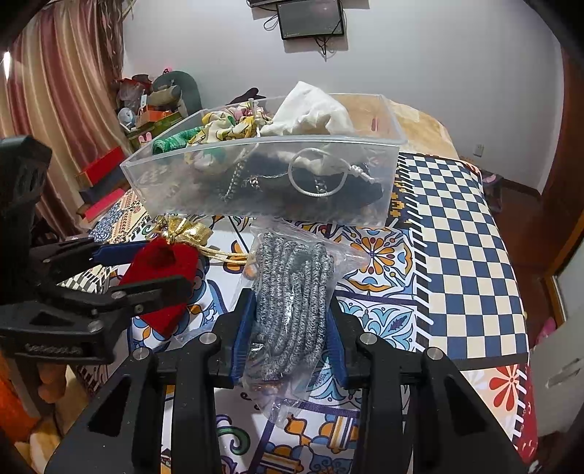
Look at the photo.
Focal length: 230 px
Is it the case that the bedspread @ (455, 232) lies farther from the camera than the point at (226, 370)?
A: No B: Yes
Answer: B: Yes
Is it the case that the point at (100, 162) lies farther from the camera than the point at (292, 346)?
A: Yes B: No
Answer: A: Yes
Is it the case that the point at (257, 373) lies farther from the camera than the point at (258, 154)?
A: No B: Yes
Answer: A: No
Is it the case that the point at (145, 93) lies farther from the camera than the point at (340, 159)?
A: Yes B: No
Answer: A: Yes
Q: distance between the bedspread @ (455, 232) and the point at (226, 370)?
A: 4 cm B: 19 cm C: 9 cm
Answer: B: 19 cm
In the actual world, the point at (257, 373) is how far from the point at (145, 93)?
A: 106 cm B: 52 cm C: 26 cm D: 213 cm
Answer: D: 213 cm
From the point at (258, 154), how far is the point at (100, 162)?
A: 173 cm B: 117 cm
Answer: B: 117 cm
